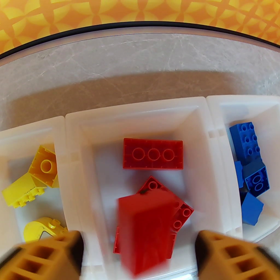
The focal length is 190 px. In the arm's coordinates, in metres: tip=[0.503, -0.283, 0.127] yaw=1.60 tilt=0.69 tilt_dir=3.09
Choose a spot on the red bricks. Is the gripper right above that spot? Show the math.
Red bricks: pixel (152, 154)
Where the gripper would land: (118, 208)
Offset right in the image ≈ 0.034 m
Offset up in the image ≈ 0.058 m
Image right, in the arm's axes = (cos(yaw), sin(yaw)) = (cos(1.60), sin(1.60)) = (-0.029, 1.000)
Image up, in the arm's axes = (-sin(yaw), cos(yaw)) = (-1.000, -0.029)
Move = offset right · image right + offset up · image up = 0.034 · (-0.029, 1.000) + 0.058 · (-1.000, -0.029) = (-0.059, 0.032) m
Goal = tip + move = (0.503, -0.283) + (-0.059, 0.032) = (0.444, -0.251) m
Distance to move = √((-0.059)² + 0.032²) = 0.067 m
Lined up (within 0.02 m)? 0.067 ≥ 0.02, so no
